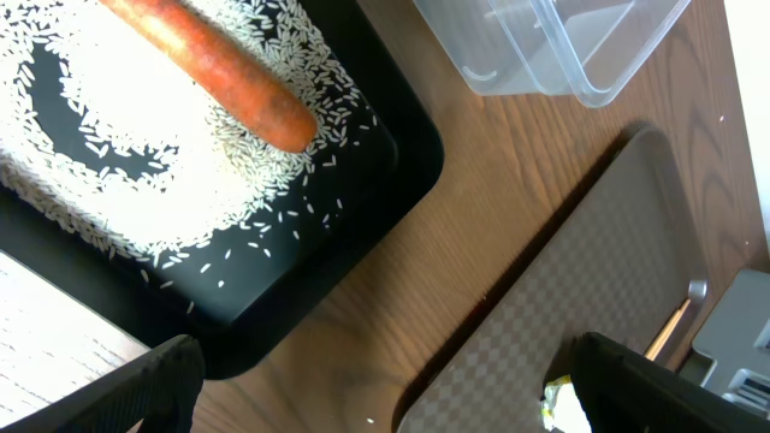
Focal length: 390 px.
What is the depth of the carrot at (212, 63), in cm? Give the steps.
True span ≈ 2.6 cm
Edge pixels: (197, 81), (232, 41)
Apparent span = √((232 − 197)² + (81 − 41)²) = 53 px
Distance from the camera = focal length × true span / apparent span = 390 × 2.6 / 53 = 19.1 cm
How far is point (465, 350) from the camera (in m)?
0.33
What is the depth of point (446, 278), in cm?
31.1
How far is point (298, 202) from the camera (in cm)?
24.0
